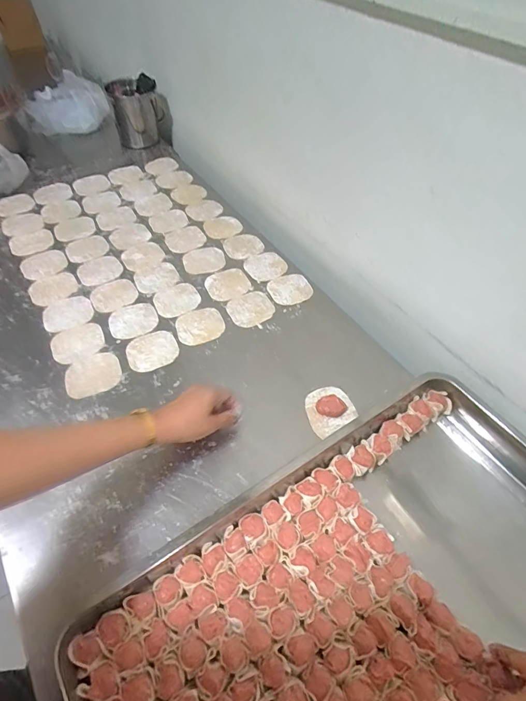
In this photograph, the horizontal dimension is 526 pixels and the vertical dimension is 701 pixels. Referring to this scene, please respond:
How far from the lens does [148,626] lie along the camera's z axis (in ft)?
1.343

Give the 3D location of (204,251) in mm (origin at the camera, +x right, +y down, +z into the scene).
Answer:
(-121, -203, 825)

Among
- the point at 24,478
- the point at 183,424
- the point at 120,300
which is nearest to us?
the point at 24,478

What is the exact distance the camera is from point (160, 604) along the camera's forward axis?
16.47 inches

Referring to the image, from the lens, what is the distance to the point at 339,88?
37.26 inches

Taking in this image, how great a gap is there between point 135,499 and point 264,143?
99.7 cm

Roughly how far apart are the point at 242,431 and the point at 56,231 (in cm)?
61.2

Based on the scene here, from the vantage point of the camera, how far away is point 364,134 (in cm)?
100.4

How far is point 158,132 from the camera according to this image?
3.417 feet

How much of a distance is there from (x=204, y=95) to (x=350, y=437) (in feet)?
2.954

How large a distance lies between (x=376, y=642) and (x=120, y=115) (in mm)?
1159

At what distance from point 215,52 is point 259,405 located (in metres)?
0.824

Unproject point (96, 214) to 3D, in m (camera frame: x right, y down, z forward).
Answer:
(-0.377, -0.309, 0.908)

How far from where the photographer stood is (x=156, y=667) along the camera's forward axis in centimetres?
39.2

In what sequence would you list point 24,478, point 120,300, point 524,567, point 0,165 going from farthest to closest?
point 0,165 > point 524,567 > point 120,300 > point 24,478

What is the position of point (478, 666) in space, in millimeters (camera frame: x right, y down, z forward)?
(213, 312, 397)

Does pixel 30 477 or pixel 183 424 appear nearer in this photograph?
pixel 30 477

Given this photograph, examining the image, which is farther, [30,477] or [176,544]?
[176,544]

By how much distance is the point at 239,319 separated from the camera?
0.707 metres

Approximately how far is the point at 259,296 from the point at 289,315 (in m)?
0.071

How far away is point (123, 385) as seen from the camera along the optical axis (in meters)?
0.619

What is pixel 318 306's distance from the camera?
0.736 metres

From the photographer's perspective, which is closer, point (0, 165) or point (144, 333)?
point (144, 333)
